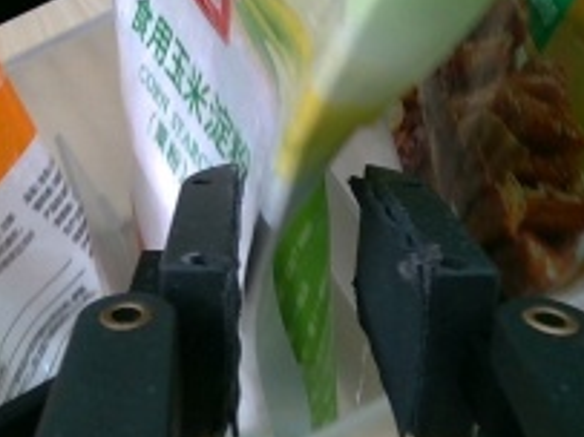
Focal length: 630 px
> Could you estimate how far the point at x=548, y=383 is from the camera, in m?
Approximately 0.062 meters.
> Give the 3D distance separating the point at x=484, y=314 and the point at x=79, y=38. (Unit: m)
Approximately 0.178 meters.
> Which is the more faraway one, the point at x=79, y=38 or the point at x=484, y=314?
The point at x=79, y=38.
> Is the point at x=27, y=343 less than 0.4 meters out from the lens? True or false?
True.
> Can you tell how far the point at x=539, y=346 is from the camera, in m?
Approximately 0.067 meters.
